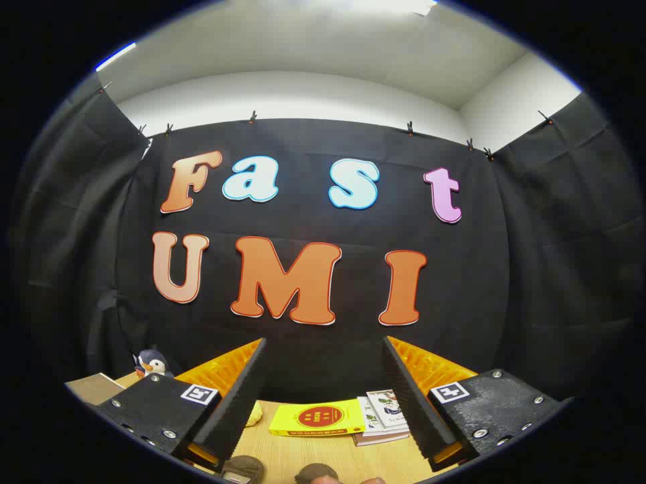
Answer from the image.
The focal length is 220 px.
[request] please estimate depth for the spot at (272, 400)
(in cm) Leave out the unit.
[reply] 62.1
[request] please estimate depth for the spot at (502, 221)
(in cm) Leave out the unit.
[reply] 81.8
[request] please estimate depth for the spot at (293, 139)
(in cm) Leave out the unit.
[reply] 93.1
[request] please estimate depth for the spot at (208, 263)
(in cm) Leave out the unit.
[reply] 76.9
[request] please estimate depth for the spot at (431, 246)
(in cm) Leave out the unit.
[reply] 78.7
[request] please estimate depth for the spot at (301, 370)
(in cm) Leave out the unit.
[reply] 66.2
